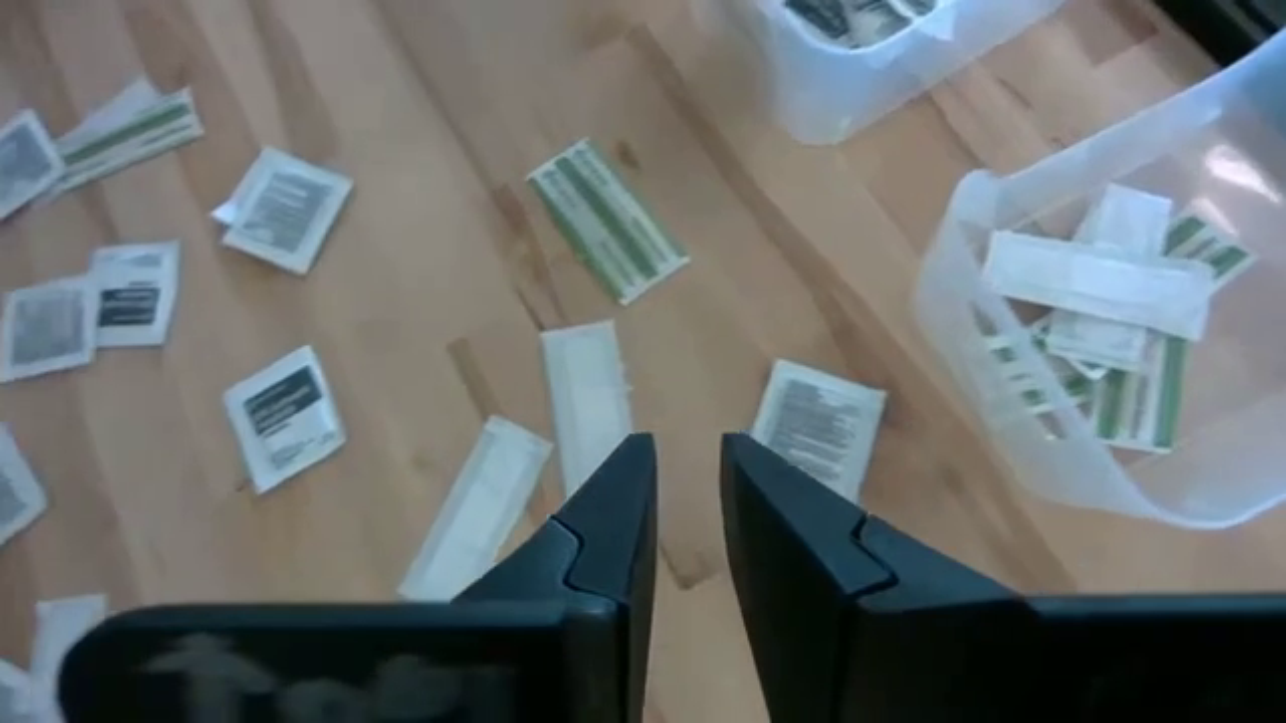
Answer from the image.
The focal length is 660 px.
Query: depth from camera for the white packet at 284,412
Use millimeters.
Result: 315 millimeters.
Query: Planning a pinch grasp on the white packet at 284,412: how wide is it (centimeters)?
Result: Around 5 centimeters across.
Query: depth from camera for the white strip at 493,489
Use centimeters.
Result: That's 30 centimeters.
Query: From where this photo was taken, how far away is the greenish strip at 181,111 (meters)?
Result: Approximately 0.37 meters.
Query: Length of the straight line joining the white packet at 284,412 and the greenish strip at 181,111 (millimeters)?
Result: Somewhere around 196 millimeters.
